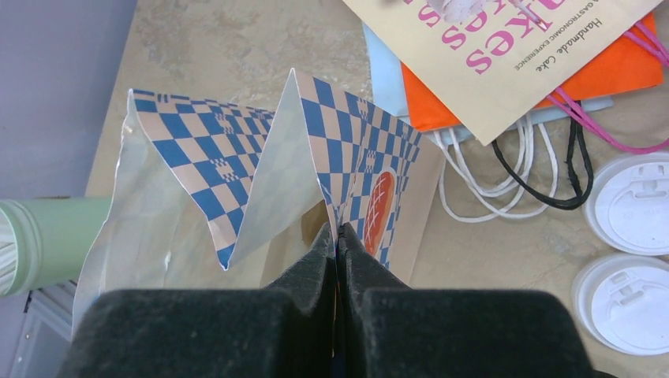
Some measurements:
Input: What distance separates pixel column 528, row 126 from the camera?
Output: 32.3 centimetres
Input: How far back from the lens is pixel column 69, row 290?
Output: 55.3 centimetres
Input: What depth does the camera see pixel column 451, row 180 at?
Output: 35.7 centimetres
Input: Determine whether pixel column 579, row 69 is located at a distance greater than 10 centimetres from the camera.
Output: yes
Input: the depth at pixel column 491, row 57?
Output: 31.4 centimetres
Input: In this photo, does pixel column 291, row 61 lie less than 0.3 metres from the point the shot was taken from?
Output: no
